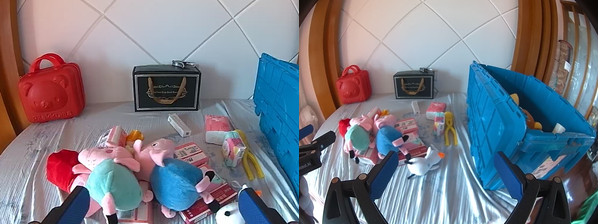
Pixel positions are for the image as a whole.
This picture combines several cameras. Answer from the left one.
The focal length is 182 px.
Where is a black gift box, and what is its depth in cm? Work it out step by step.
Pixel: (166, 88)
Opposite edges: (133, 87), (200, 85)
Size in pixels = √((200 − 133)² + (87 − 85)²) = 67 px
Actual size ≈ 27.8 cm
Distance = focal length × actual size ÷ size in pixels = 182 × 27.8 ÷ 67 = 75.5 cm
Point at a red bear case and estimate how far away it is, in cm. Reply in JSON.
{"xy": [52, 92], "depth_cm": 63.1}
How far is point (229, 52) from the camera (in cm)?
79.5
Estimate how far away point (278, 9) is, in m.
0.644
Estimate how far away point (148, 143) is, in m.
0.611
